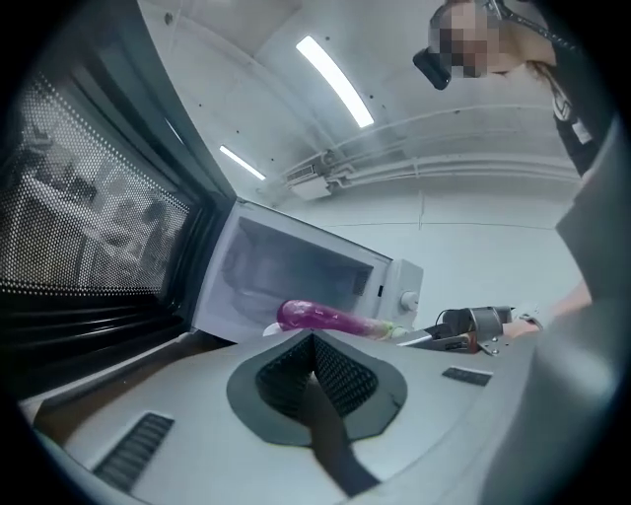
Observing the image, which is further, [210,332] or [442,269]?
[442,269]

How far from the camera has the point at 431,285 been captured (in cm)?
150.3

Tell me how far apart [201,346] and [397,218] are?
2.501m

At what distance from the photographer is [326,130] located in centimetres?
216.3

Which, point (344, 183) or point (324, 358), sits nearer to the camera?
point (324, 358)

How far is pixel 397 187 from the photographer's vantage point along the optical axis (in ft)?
7.491

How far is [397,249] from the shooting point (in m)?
1.941

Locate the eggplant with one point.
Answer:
[325,317]

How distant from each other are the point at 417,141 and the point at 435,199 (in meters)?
0.966

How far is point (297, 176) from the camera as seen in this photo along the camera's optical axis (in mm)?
2926

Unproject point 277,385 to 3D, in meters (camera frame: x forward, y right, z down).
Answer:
(0.062, -0.021, 0.070)

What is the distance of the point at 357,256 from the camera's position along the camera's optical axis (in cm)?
28.8

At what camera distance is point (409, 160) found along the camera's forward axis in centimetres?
166.0

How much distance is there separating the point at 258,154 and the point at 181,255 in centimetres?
397.1

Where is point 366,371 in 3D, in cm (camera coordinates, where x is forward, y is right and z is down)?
(5.4, 2.2, 5.3)

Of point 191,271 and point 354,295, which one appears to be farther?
point 354,295

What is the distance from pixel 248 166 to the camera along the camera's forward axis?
2.769m

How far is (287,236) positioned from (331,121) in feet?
9.092
